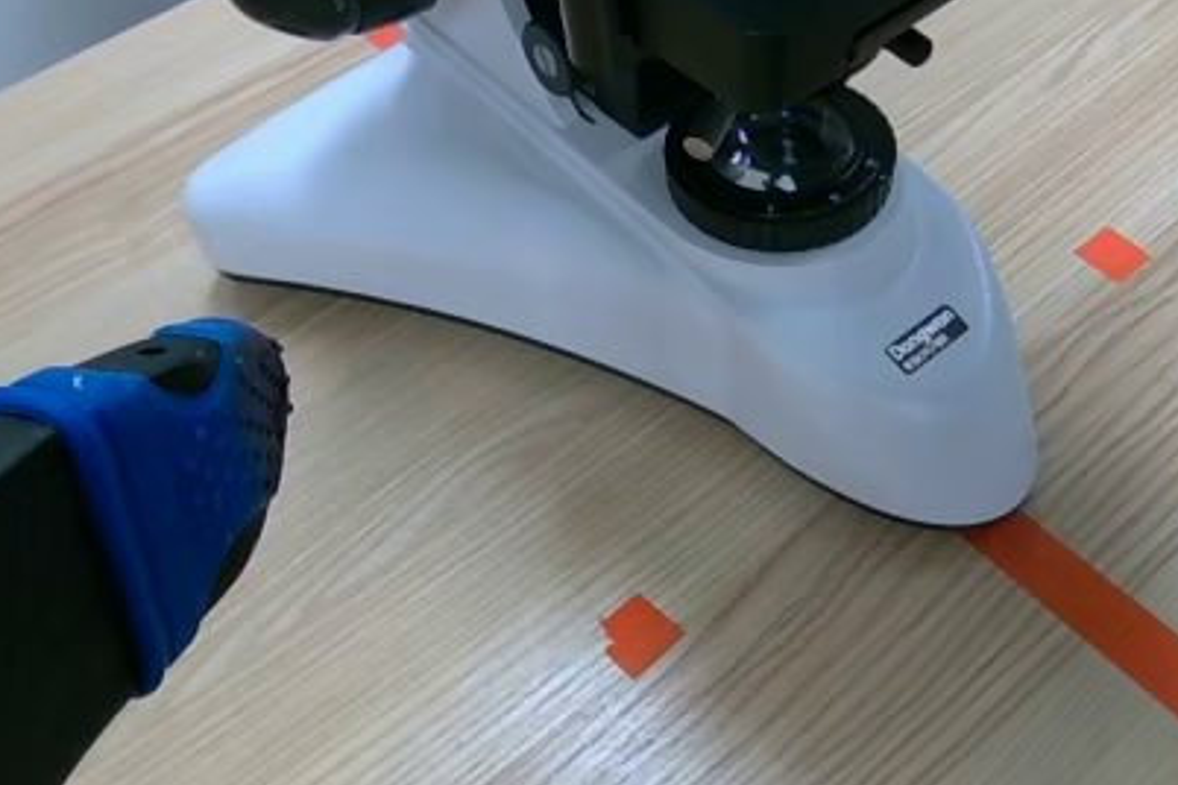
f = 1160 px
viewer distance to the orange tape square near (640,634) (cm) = 33
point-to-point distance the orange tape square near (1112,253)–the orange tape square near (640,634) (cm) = 21
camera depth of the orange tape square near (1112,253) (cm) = 40
